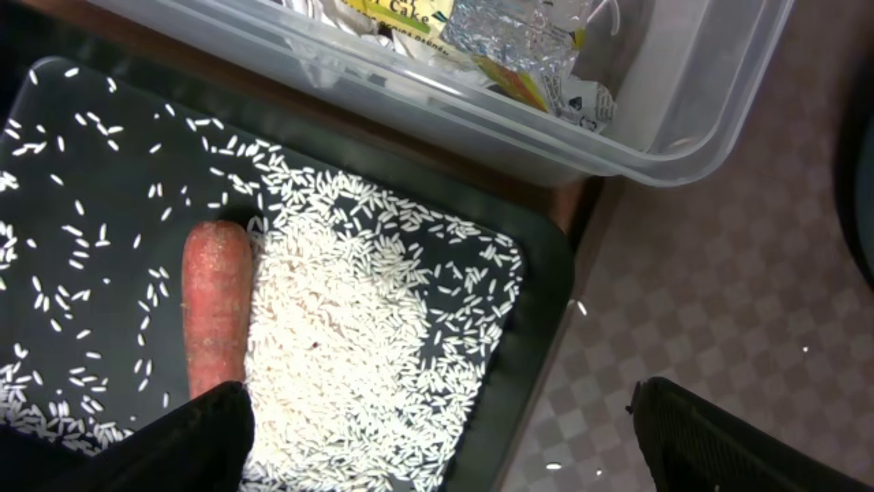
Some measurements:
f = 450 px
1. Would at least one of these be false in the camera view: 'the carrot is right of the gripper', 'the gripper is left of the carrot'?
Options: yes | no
yes
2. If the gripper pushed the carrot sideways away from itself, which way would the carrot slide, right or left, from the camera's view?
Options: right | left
left
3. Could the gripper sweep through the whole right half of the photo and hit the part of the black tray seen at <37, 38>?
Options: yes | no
no
